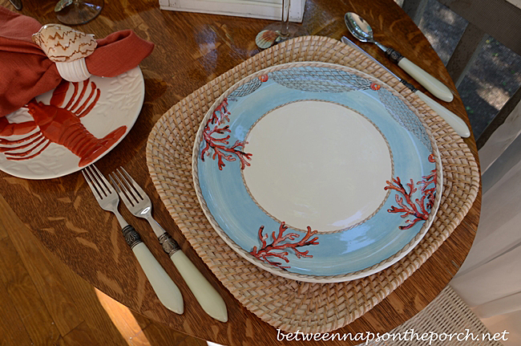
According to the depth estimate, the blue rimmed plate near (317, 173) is 60.8 centimeters from the camera.
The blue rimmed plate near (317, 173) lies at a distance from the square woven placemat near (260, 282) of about 14.0 centimeters.
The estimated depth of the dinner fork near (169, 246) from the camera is 60.8 centimeters.
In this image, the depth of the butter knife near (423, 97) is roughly 69.0 centimeters.
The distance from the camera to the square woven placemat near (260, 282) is 56.2 centimeters.
